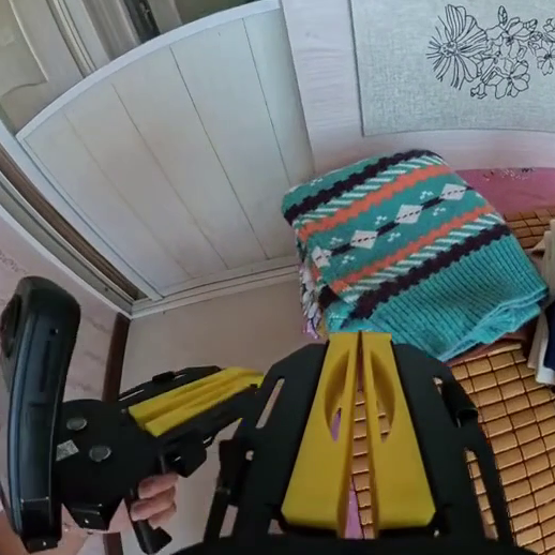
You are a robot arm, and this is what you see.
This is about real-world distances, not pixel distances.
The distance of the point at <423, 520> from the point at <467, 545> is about 13 mm.
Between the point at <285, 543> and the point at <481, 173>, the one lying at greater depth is the point at <481, 173>.
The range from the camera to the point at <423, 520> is 43 mm.
